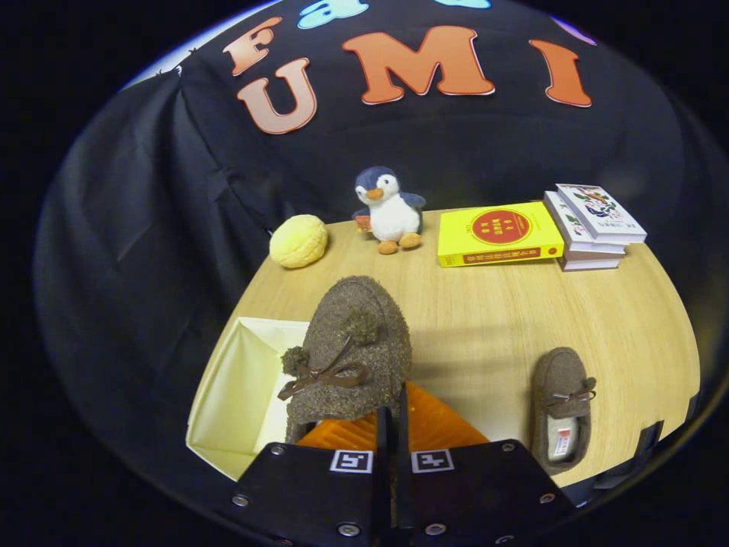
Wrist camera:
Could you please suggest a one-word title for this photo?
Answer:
Tidying
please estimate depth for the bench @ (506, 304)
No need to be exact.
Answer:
Estimated at 39 cm.
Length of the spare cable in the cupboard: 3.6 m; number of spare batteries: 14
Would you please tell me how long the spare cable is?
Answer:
3.6 m
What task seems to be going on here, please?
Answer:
A gripper is picking up a brown shoe, perhaps to put it in the open box.
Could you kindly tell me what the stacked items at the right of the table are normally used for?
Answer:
Reading
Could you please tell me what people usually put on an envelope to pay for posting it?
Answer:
A postage stamp
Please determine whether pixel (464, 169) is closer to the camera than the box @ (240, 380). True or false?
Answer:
False
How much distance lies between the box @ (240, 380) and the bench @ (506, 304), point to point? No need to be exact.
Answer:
It comes to 48 cm.
